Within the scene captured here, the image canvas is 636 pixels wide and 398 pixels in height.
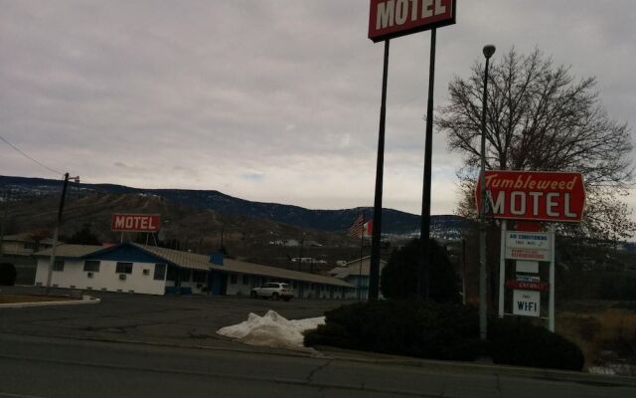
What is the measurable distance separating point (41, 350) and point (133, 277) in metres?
38.6

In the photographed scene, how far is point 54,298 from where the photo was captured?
30.0 meters

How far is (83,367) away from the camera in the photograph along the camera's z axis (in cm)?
1046

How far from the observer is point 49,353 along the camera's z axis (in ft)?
40.1

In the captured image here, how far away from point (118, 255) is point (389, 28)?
3727cm

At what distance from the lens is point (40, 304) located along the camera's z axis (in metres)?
26.1

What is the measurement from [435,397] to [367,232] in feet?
150

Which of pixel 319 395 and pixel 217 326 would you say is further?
pixel 217 326

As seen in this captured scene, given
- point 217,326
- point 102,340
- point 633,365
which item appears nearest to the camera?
point 102,340

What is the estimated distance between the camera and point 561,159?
34094mm

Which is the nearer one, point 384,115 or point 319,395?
point 319,395

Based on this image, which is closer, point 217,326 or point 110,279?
point 217,326

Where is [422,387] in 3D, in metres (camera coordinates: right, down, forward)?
(1.93, 3.46, 10.46)

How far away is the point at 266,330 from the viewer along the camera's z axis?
16.5m

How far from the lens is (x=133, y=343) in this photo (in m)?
15.6

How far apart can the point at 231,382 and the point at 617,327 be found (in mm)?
35560

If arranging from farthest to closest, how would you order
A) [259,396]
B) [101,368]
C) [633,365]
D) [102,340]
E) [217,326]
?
1. [633,365]
2. [217,326]
3. [102,340]
4. [101,368]
5. [259,396]

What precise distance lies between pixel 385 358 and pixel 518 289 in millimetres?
5717

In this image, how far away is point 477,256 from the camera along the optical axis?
141 ft

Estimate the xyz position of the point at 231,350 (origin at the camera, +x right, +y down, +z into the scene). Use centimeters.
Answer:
(-230, 401, 1507)

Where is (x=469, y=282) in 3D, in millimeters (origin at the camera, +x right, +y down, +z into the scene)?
(15172, 8307, 56969)

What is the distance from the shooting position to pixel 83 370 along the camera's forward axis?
1009cm

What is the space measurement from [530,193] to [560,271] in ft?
62.4
